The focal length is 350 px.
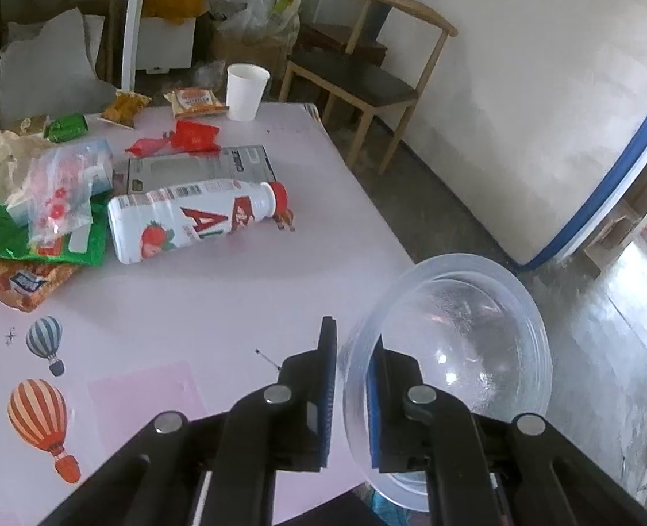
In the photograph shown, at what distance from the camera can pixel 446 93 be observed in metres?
1.446

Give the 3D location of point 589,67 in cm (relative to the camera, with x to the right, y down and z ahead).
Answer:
(95.8, -70.7, 86.5)

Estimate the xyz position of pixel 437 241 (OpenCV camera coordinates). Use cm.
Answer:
(45.4, -8.3, 135.8)

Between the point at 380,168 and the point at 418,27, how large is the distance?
2.653 ft

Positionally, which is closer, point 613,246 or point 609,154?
point 609,154

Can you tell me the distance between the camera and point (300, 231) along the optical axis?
430mm

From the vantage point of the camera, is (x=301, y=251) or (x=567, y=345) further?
(x=567, y=345)

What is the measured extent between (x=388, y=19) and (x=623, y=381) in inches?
87.15

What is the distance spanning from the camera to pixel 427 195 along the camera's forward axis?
5.103 feet

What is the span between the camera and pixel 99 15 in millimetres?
1111

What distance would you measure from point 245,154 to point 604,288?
6.438 feet

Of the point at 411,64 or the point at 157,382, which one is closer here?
the point at 157,382

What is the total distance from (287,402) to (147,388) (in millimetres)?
235

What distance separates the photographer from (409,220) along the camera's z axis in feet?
4.564

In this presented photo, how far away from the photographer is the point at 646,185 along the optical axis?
1416 mm

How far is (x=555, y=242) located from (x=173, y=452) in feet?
4.855

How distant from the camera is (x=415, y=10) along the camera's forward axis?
1.033m

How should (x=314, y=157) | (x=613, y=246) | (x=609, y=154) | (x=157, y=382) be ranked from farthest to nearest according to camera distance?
(x=613, y=246) > (x=609, y=154) > (x=314, y=157) > (x=157, y=382)

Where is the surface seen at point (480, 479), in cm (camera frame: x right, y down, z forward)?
(2.8, 4.1, 5.2)

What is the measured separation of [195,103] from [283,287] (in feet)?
1.257

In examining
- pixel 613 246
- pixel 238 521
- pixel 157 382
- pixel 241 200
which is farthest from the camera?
pixel 613 246

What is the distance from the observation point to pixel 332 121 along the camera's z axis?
1.673 m

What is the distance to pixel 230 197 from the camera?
1.163 feet
